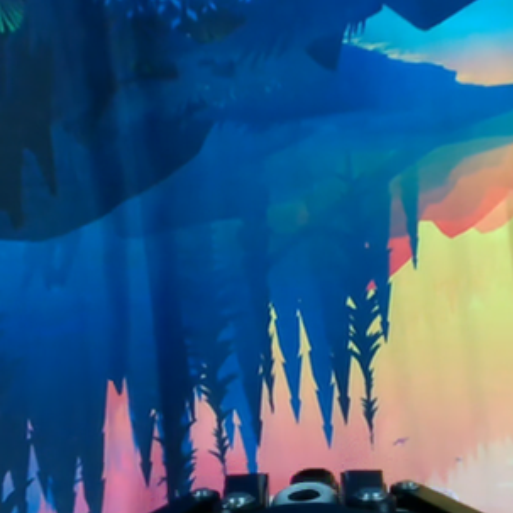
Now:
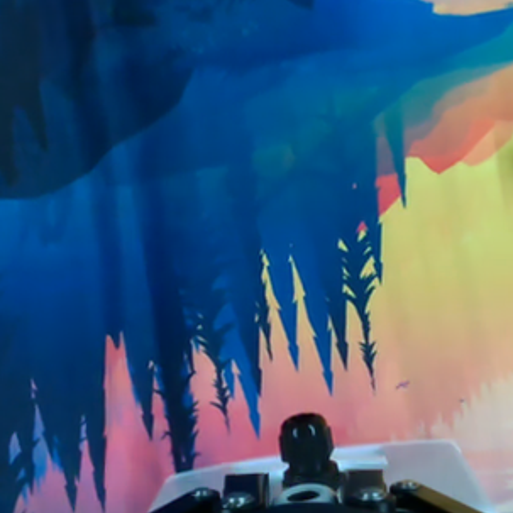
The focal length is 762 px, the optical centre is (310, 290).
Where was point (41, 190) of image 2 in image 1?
[49, 233]
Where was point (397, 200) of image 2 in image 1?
[407, 262]
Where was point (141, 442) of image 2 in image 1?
[138, 488]
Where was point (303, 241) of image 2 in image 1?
[311, 297]
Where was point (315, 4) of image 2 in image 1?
[339, 65]
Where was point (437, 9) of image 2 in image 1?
[460, 78]
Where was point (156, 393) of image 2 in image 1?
[156, 440]
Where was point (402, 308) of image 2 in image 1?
[405, 367]
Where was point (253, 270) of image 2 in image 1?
[260, 322]
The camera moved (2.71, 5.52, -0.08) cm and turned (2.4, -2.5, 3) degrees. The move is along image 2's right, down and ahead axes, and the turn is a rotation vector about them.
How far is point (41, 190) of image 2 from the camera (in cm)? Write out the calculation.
Match in image 1: (49, 233)
Lens distortion: small
With the camera's turn undone = (49, 233) rotated by (-2.4, 2.5, -3) degrees = (84, 278)
Disparity in y = 278 - 190 = 88 px
Pixels from centre = 278 - 290 = -12 px
Depth = (focal length * move down - pixels from centre * move ahead) / disparity = (762 * 5.52 - (-12) * (-0.08)) / 88 = (4206.24 - 0.96) / 88 = 4205.28 / 88 = 47.8 cm
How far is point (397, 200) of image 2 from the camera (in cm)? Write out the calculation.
Match in image 1: (407, 262)
Lens distortion: small
With the camera's turn undone = (407, 262) rotated by (-2.4, 2.5, -3) degrees = (440, 288)
Disparity in y = 288 - 200 = 88 px
Pixels from centre = 288 - 290 = -2 px
Depth = (focal length * move down - pixels from centre * move ahead) / disparity = (762 * 5.52 - (-2) * (-0.08)) / 88 = (4206.24 - 0.16) / 88 = 4206.08 / 88 = 47.8 cm
